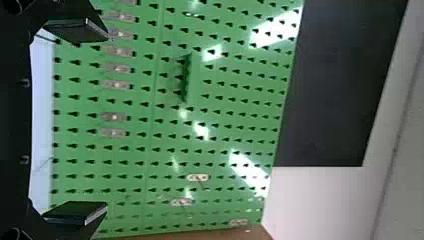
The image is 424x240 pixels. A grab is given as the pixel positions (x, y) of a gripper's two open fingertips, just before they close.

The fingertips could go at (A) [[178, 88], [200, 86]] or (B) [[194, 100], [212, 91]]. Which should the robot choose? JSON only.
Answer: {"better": "A", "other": "finger_hits_object"}

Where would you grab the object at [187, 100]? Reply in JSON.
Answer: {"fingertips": [[181, 76], [199, 81]]}

